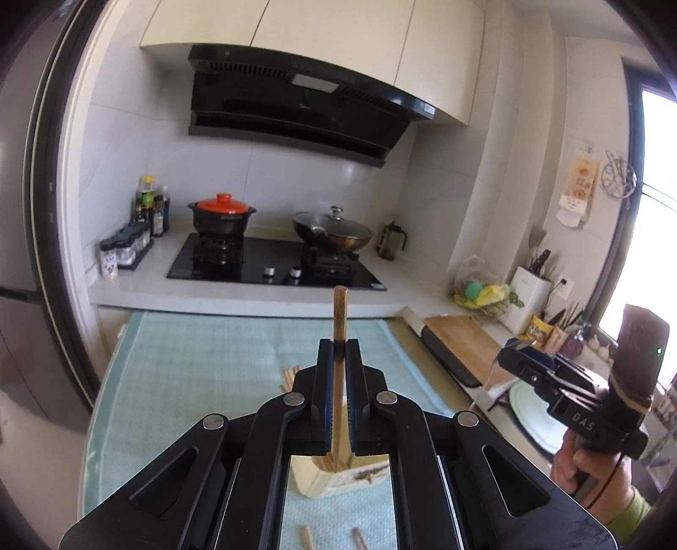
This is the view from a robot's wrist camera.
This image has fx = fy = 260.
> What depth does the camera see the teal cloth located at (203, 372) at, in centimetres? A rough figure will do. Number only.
49
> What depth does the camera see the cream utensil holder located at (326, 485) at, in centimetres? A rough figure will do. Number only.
28
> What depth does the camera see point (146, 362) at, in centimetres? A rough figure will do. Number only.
45
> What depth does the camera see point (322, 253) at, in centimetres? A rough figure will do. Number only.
98
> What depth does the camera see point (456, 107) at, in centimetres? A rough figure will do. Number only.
81
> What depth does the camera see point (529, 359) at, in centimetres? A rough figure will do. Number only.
15
